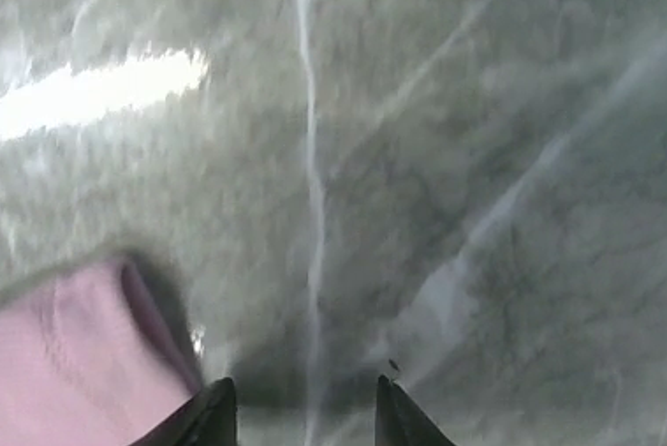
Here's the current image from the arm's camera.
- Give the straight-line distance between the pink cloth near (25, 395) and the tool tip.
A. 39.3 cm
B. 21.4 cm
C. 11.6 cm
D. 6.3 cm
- D.
